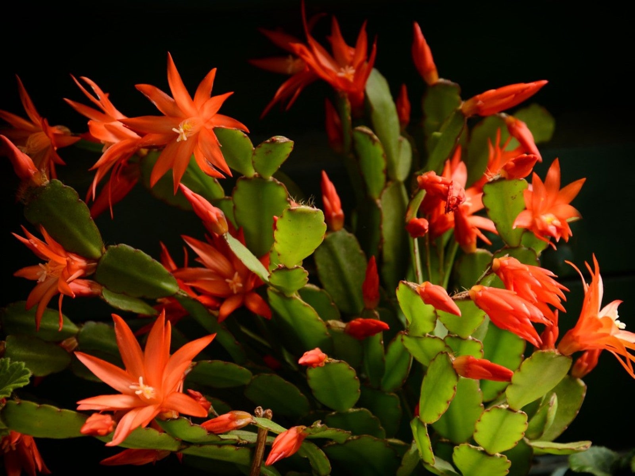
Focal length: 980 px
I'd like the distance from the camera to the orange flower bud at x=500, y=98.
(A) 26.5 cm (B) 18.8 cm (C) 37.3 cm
C

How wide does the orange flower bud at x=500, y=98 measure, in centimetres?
0.8 cm.

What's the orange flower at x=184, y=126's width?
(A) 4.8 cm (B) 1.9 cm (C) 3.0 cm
A

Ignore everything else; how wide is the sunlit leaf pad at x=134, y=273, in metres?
0.016 m.

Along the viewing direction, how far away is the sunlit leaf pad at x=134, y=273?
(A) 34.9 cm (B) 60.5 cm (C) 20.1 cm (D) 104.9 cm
A

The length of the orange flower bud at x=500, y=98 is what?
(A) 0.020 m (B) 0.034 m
B

